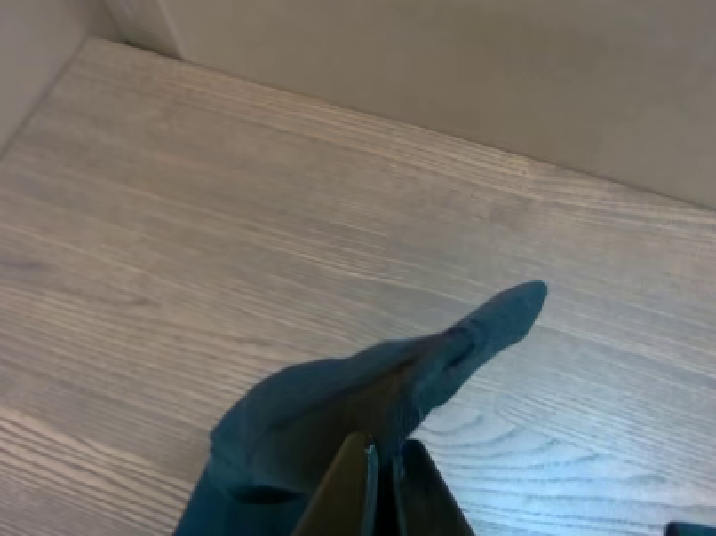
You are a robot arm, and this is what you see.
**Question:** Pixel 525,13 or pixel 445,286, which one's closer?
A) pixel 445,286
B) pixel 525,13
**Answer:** B) pixel 525,13

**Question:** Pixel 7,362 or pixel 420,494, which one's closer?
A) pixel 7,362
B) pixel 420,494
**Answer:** B) pixel 420,494

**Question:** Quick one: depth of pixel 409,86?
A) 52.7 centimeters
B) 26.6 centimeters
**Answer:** A) 52.7 centimeters

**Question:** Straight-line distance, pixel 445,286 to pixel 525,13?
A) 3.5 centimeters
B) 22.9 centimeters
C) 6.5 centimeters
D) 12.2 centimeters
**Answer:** B) 22.9 centimeters

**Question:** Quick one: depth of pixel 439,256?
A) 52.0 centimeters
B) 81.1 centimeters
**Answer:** A) 52.0 centimeters

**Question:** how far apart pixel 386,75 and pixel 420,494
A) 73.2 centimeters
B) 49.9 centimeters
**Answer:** B) 49.9 centimeters

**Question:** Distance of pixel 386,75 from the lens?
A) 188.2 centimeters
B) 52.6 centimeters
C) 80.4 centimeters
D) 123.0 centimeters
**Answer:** B) 52.6 centimeters

